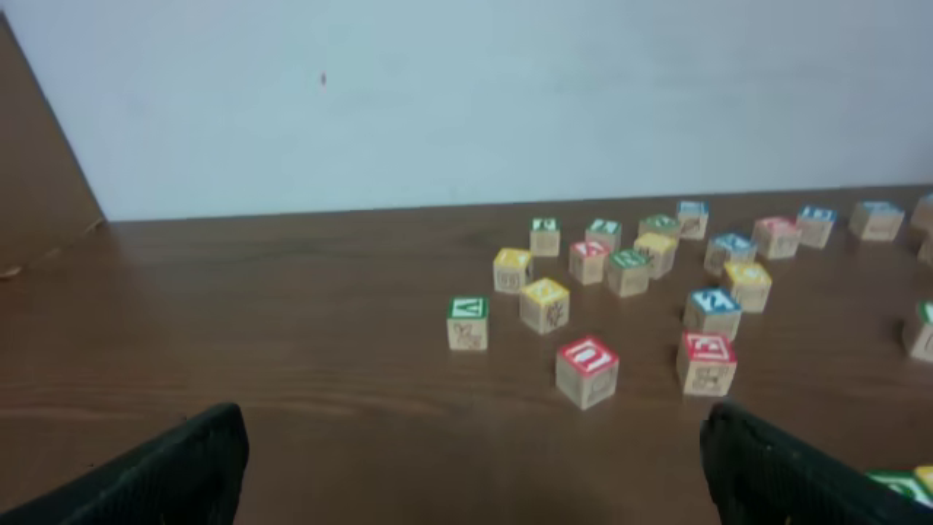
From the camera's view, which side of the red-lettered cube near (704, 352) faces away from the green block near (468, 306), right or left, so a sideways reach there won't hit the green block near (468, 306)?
right
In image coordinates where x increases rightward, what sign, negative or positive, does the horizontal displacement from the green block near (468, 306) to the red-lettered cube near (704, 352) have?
positive
